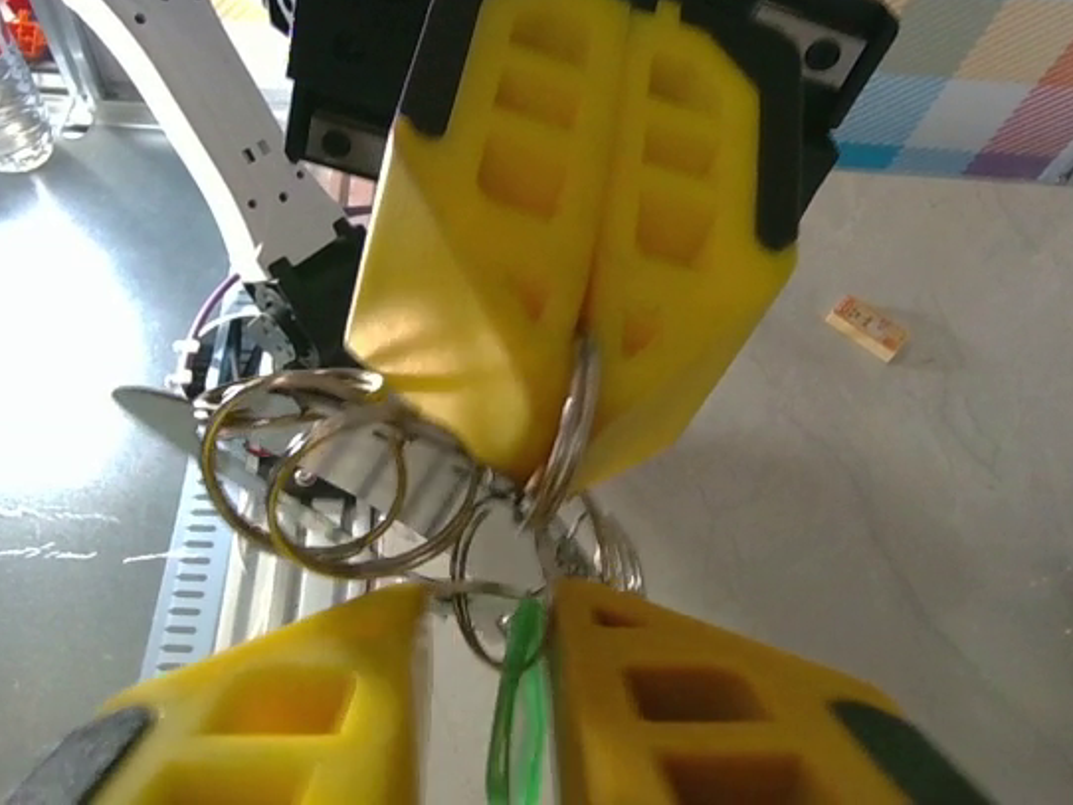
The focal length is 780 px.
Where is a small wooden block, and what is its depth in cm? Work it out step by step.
Pixel: (854, 319)
Edge pixels: (836, 304), (901, 349)
Size in the image = sqrt((901 - 836)^2 + (349 - 304)^2) = 79 px
Actual size: about 6.2 cm
Distance from the camera = focal length * actual size / size in the image = 780 * 6.2 / 79 = 61.2 cm
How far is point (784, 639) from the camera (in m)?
0.51
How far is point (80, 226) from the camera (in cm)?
65.1
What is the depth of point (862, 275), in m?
0.69
